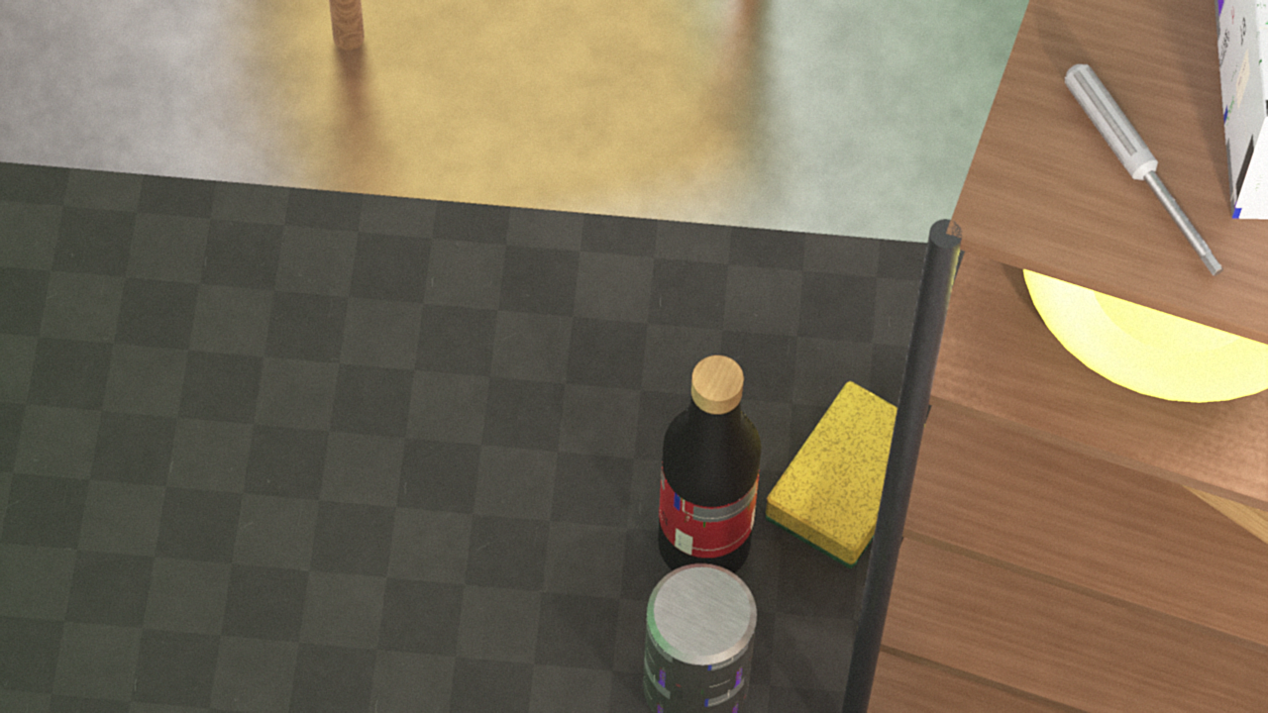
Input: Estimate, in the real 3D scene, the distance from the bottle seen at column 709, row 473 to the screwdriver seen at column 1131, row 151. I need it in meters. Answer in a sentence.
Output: The bottle seen at column 709, row 473 and the screwdriver seen at column 1131, row 151 sit about 0.56 metres from each other.
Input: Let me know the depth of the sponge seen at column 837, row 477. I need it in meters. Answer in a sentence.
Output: The range from the camera to the sponge seen at column 837, row 477 is 2.32 metres.
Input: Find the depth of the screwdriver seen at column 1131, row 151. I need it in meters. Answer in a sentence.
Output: The distance between the lens and the screwdriver seen at column 1131, row 151 is 1.69 metres.
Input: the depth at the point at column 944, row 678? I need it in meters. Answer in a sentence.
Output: From the lens, the point at column 944, row 678 is about 2.28 metres away.
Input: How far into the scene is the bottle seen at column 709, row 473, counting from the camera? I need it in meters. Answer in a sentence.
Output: In this image, the depth of the bottle seen at column 709, row 473 is roughly 2.18 metres.
